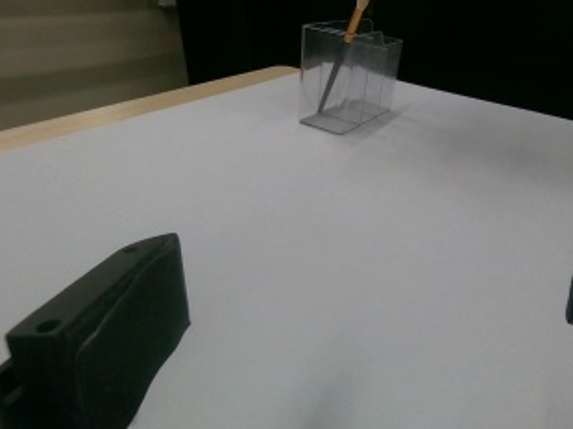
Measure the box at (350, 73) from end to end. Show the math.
Physical span ≈ 9.4 cm
Edges: (348, 130), (352, 38)
Span in pixels = sqrt((352 - 348)^2 + (130 - 38)^2) = 92 px
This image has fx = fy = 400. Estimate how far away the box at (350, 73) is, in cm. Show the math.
Distance = focal length * physical span / span in pixels = 400 * 9.4 / 92 = 40.9 cm
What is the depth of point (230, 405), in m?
0.168
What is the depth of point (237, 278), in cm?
23.3
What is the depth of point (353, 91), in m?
0.417
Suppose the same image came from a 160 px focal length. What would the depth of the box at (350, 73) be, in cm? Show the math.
Distance = focal length * physical span / span in pixels = 160 * 9.4 / 92 = 16.3 cm
